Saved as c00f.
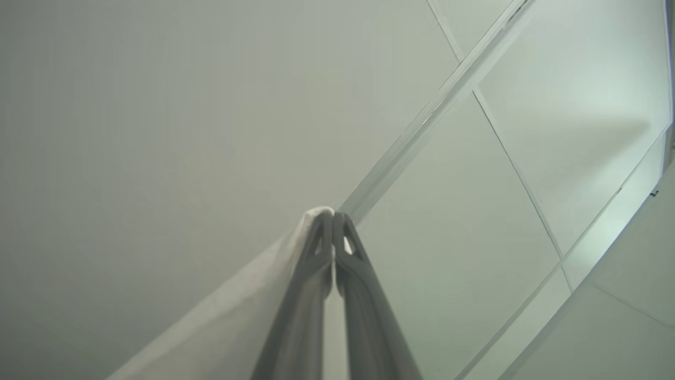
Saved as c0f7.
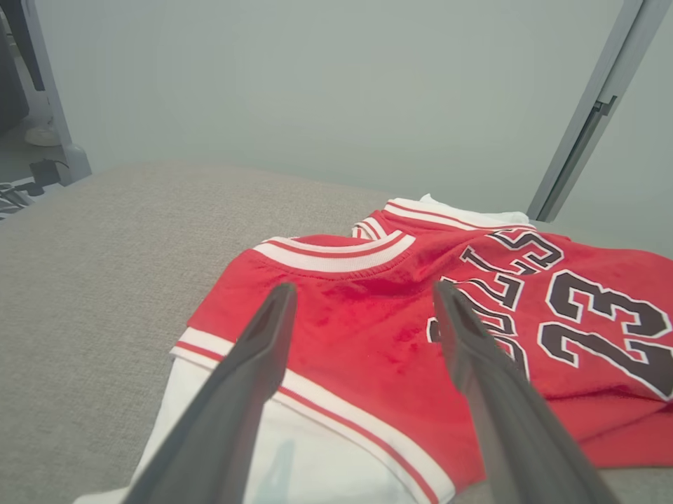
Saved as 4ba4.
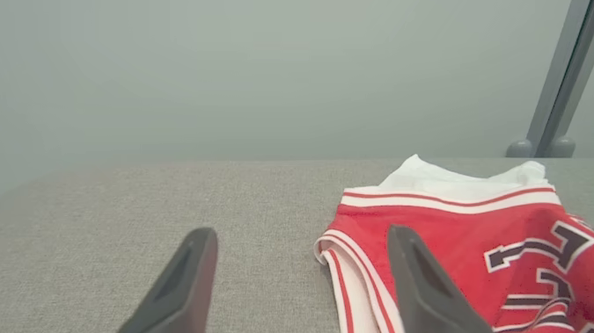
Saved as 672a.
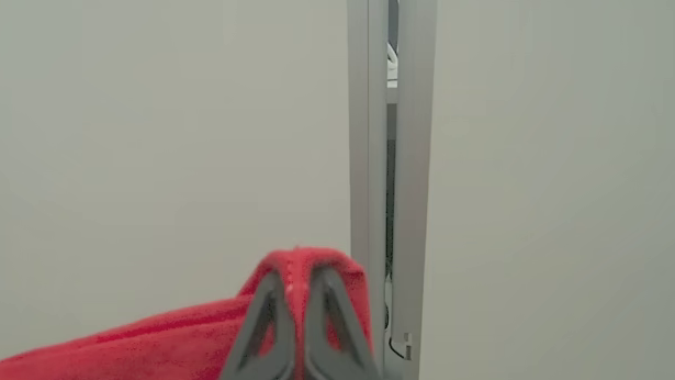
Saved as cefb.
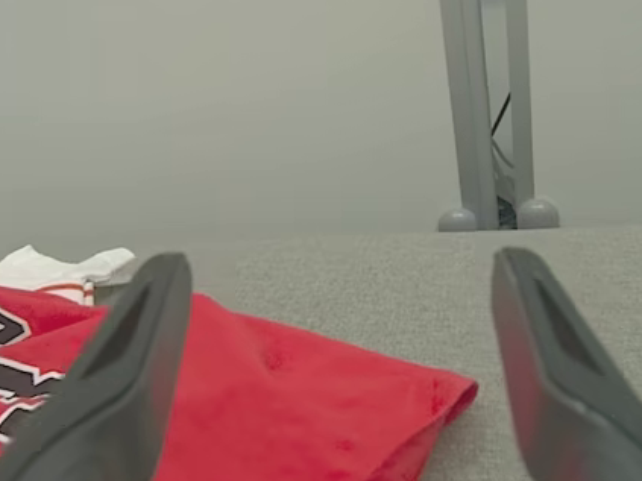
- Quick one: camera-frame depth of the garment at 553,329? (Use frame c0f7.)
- 205 millimetres
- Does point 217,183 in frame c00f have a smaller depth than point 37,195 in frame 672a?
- yep
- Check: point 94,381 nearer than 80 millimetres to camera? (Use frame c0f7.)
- nope
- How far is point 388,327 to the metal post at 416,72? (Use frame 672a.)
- 259 millimetres
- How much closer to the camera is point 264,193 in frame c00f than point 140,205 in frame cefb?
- 257 millimetres
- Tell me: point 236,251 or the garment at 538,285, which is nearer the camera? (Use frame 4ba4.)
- the garment at 538,285
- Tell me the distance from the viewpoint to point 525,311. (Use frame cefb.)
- 97 millimetres
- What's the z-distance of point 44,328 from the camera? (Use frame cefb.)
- 339 millimetres
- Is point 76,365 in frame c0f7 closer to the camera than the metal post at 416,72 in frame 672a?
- yep
